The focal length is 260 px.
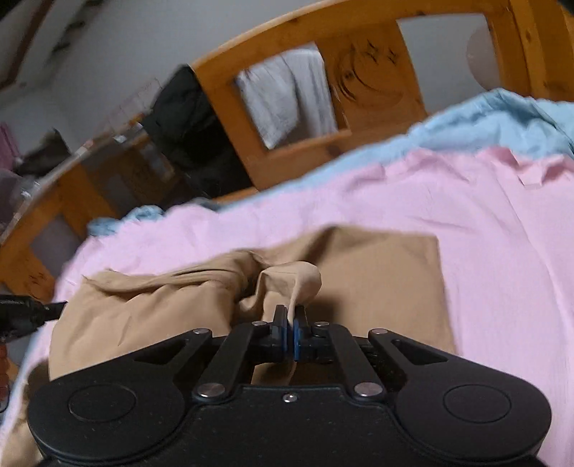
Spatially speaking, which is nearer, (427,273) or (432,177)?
(427,273)

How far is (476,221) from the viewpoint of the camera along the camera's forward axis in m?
0.211

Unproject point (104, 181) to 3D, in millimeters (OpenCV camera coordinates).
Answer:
(-584, -216, 720)

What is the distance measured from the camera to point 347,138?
1.328ft

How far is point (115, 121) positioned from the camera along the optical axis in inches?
89.24

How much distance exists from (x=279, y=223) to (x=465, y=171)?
22.9cm

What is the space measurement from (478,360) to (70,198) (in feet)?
3.018

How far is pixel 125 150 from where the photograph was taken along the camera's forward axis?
81.1 cm

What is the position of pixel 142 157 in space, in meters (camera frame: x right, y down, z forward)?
(-0.534, -0.337, 0.878)

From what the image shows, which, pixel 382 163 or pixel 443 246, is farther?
pixel 382 163

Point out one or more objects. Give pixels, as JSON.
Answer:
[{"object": "tan cloth", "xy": [377, 273]}]

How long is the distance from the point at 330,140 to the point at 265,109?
44.8 cm

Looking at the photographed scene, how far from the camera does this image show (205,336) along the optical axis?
3.42 inches

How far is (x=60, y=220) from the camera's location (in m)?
0.606

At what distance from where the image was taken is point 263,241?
32.5cm

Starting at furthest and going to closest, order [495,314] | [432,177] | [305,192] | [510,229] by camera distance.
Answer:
1. [305,192]
2. [432,177]
3. [510,229]
4. [495,314]

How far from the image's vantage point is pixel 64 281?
535 millimetres

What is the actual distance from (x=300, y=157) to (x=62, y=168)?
0.634m
